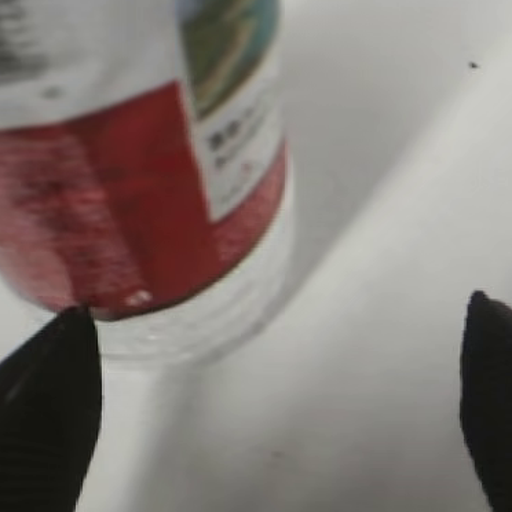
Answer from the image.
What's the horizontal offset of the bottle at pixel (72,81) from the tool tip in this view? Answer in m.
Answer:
left 0.025
